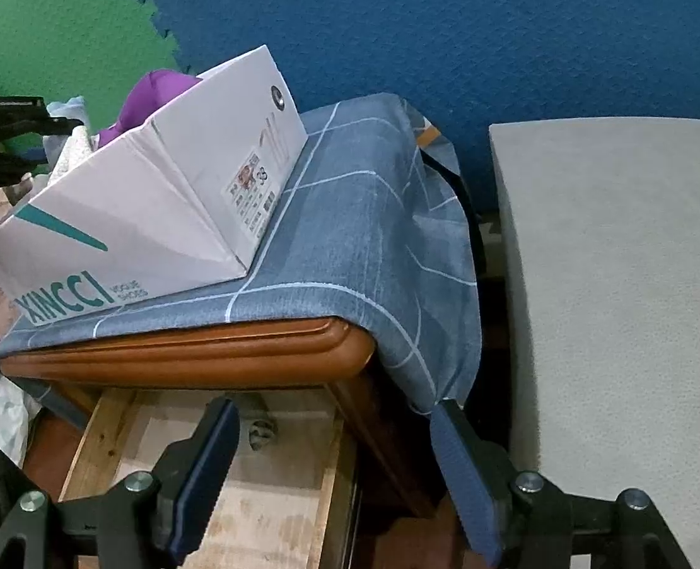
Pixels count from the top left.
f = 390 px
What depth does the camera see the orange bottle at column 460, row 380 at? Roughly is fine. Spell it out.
Orange bottle not found
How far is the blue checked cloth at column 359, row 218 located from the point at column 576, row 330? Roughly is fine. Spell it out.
Six inches
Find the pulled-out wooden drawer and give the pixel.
column 265, row 527
